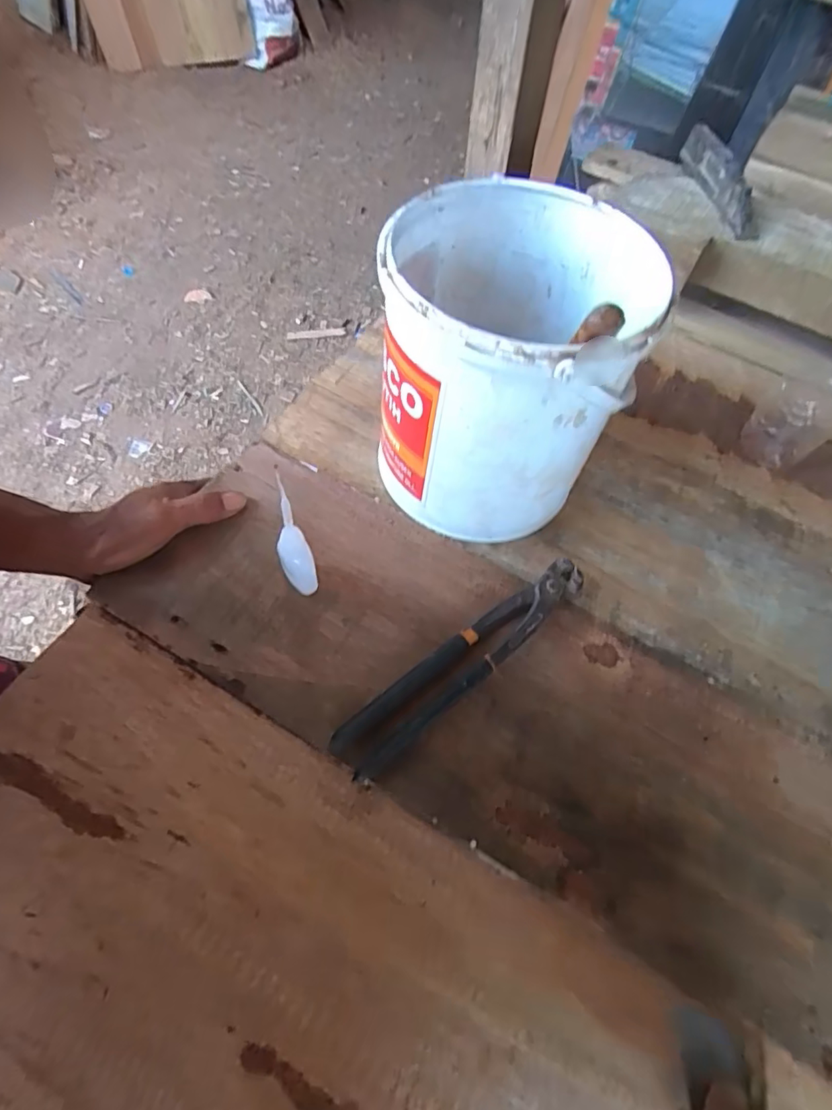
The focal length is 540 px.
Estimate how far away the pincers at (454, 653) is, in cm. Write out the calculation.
Edge pixels: (353, 778), (578, 569)
True span ≈ 22.0 cm
Span in the image = √((578 - 353)² + (778 - 569)²) = 307 px
Distance = focal length · true span / span in the image = 540 · 22.0 / 307 = 38.7 cm
